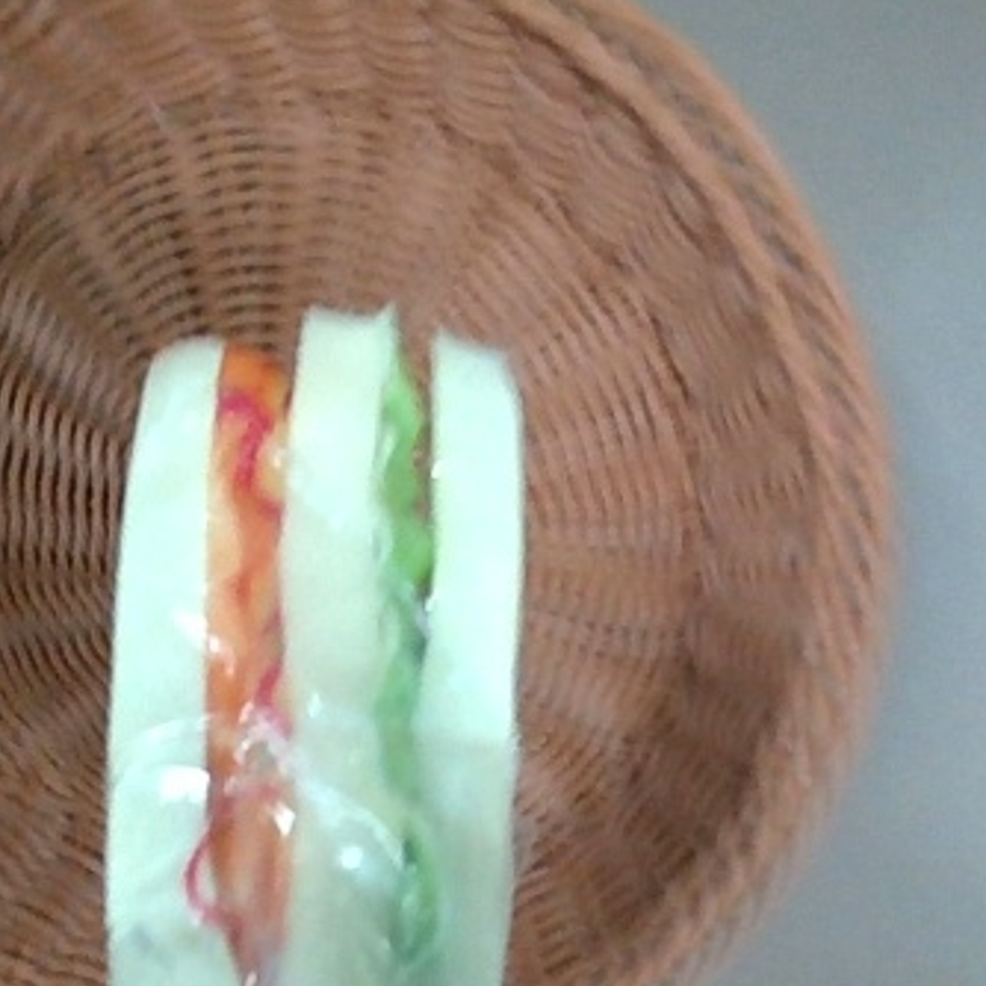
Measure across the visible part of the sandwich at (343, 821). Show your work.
Physical span ≈ 3.7 cm
Endpoints: (108, 815), (512, 827)
Span in the image = sqrt((512 - 108)^2 + (827 - 815)^2) = 404 px
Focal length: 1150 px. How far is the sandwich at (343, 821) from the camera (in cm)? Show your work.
Distance from the camera = focal length * physical span / span in the image = 1150 * 3.7 / 404 = 10.5 cm
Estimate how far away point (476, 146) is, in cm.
28.1
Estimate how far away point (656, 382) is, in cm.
29.5
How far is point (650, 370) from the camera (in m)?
0.293
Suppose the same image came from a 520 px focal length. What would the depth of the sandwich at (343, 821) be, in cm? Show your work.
Distance from the camera = focal length * physical span / span in the image = 520 * 3.7 / 404 = 4.8 cm
